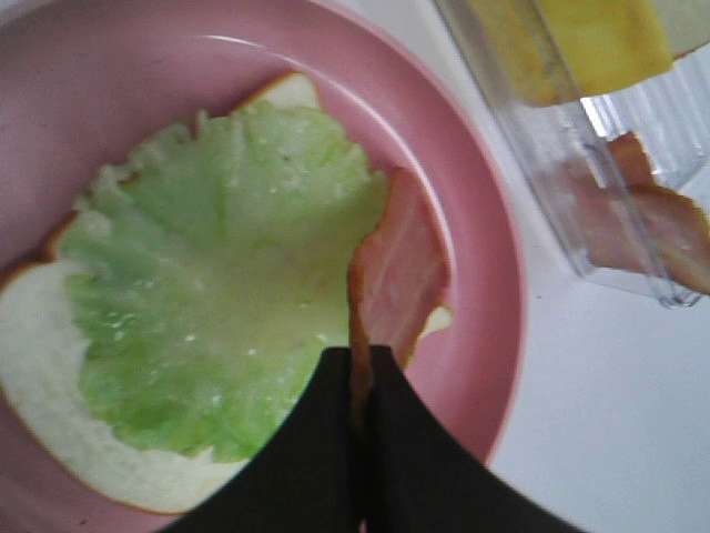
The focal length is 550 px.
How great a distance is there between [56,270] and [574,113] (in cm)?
18.0

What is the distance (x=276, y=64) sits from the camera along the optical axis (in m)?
0.191

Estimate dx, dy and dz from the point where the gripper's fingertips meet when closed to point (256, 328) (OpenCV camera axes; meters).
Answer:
(-0.030, -0.005, 0.051)

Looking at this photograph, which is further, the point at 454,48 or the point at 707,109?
the point at 707,109

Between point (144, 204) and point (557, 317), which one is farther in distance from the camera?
point (557, 317)

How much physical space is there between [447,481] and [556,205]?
205 mm

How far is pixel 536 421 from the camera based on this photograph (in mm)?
257

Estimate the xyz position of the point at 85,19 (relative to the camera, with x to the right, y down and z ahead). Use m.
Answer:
(-0.076, -0.063, 0.158)

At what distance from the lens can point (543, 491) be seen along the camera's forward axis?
0.847 ft

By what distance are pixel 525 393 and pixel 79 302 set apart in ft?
0.631

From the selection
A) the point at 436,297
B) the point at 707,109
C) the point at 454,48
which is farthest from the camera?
the point at 707,109

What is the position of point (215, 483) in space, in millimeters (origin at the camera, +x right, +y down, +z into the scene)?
(-43, 76, 173)

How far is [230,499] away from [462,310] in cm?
16.9

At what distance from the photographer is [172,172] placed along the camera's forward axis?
0.532ft

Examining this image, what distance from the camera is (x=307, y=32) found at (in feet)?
0.611

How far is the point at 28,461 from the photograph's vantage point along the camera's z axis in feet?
0.540

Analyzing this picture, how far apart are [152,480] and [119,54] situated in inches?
5.11

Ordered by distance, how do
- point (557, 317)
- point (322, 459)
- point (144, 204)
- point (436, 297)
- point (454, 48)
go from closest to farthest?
point (322, 459), point (144, 204), point (436, 297), point (454, 48), point (557, 317)

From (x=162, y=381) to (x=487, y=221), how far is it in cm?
13.1

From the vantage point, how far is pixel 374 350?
0.376 feet

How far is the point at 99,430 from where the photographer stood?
6.27 inches

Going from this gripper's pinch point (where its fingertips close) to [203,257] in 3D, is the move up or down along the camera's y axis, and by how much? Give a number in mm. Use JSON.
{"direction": "up", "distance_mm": 27}

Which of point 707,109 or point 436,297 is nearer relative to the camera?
point 436,297

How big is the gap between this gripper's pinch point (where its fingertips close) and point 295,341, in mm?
60

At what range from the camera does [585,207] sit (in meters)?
0.232

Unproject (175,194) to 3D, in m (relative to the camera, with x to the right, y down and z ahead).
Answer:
(-0.052, -0.014, 0.162)

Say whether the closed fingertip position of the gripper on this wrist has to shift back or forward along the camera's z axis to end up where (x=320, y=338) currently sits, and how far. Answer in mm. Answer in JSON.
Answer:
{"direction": "forward", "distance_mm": 62}
